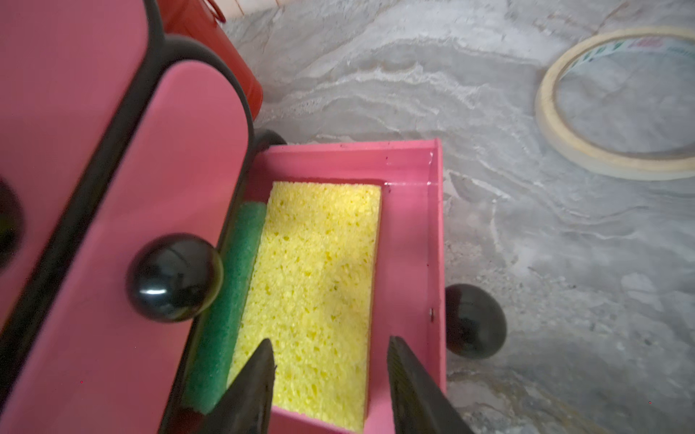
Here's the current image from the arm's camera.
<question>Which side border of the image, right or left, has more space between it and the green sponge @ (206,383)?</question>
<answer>right</answer>
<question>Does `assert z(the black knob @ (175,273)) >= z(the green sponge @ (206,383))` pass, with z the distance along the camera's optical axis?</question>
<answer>no</answer>
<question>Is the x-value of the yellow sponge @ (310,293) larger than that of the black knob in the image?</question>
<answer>yes</answer>
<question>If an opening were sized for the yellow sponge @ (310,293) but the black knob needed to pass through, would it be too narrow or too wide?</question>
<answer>too wide</answer>
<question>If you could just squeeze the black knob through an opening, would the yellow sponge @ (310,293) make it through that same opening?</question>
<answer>no</answer>
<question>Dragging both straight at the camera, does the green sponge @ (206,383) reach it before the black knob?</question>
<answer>no</answer>
